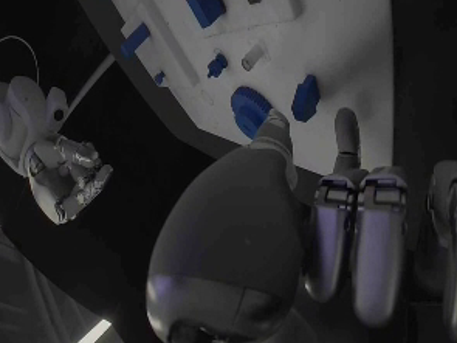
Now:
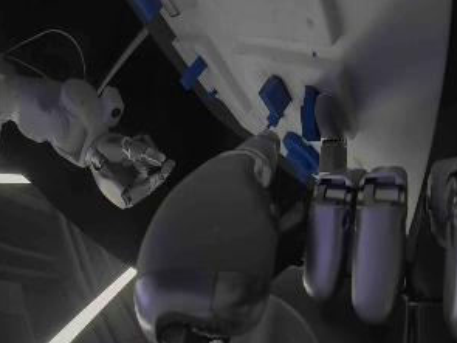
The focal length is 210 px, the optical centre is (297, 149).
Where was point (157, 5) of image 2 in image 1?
out of view
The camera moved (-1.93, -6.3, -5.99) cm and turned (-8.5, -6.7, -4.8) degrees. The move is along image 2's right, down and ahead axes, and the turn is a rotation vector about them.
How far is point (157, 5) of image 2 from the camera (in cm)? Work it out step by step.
In image 1: out of view, so can't triangulate
Estimated depth ~ 21.2 cm
